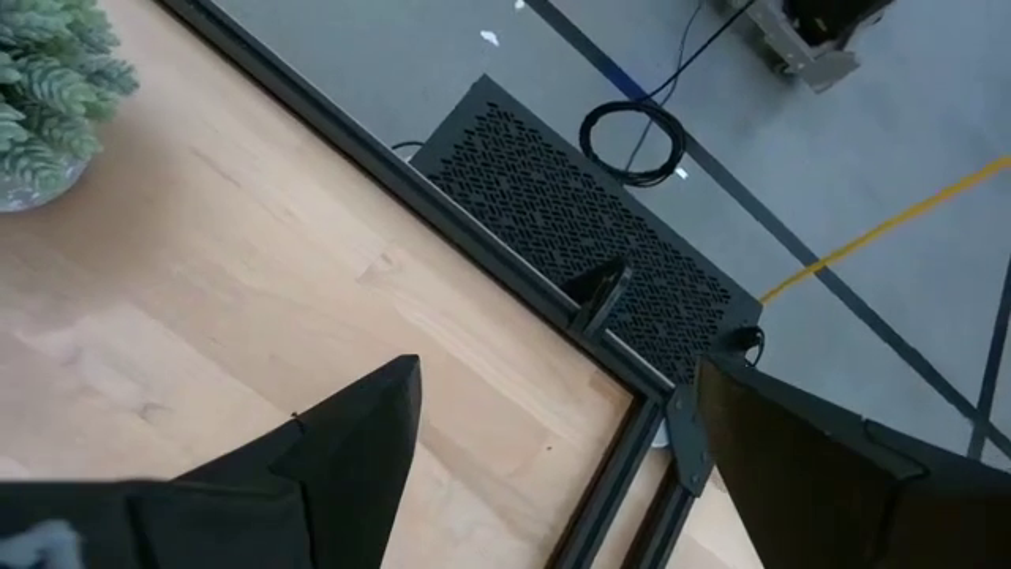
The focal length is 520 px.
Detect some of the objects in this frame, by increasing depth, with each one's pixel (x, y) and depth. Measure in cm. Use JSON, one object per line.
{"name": "green potted plant", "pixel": [60, 76], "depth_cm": 23.2}
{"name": "black perforated metal panel", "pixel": [523, 182], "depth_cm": 76.4}
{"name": "black coiled cable", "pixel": [650, 179], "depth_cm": 144.3}
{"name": "gray metal device", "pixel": [822, 67], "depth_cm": 176.7}

